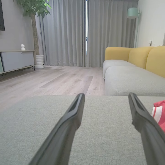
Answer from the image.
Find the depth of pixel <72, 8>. 347 cm
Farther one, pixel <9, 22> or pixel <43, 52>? Pixel <43, 52>
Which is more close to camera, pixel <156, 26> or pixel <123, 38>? Pixel <156, 26>
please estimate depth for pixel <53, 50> 388 cm
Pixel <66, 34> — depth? 368 cm
